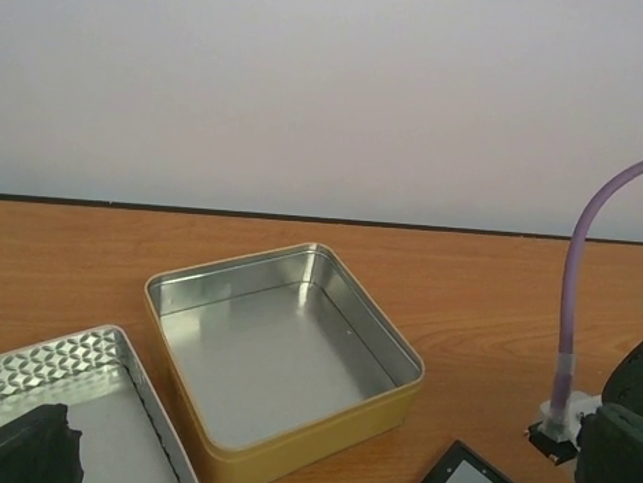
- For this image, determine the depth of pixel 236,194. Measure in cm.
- About 67.1 cm
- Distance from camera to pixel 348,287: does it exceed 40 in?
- No
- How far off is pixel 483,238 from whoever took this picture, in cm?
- About 69.8 cm
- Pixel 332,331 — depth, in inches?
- About 20.3 in
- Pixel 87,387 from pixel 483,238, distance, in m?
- About 0.498 m
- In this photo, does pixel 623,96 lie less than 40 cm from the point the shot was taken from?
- No
